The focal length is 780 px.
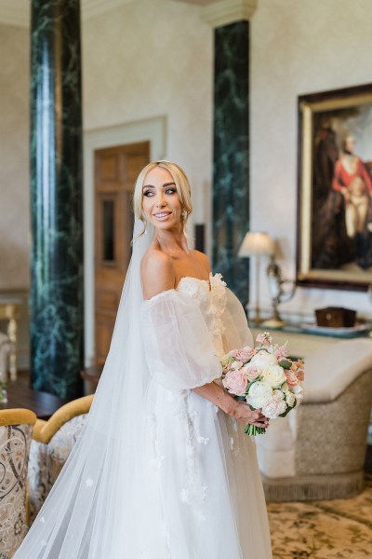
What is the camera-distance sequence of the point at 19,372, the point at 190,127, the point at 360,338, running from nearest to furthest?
the point at 360,338 < the point at 190,127 < the point at 19,372

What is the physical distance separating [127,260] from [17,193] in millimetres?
1755

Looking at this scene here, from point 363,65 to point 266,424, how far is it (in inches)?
170

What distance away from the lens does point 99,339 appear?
30.8 feet

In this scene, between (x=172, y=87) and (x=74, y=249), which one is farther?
(x=172, y=87)

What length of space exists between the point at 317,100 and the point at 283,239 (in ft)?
4.12

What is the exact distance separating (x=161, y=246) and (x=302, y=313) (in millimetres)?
4157

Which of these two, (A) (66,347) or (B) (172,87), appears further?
(B) (172,87)

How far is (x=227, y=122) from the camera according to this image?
24.0 ft

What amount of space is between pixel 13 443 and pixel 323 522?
2.30 meters

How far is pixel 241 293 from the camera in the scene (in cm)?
738

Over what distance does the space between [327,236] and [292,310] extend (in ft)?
2.50

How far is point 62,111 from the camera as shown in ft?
18.6

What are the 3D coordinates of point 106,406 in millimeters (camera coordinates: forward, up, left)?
(2908, -473, 296)

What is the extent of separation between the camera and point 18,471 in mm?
2936

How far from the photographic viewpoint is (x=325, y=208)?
6.64 m

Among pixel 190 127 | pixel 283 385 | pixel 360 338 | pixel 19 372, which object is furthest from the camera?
pixel 19 372

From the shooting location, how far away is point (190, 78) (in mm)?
7984

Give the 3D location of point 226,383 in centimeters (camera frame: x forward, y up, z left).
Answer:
(269, -36, -14)

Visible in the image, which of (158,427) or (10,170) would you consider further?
(10,170)

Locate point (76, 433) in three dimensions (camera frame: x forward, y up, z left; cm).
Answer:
(322, -64, 45)

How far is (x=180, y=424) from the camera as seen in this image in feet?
9.08

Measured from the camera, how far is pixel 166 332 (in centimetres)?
272
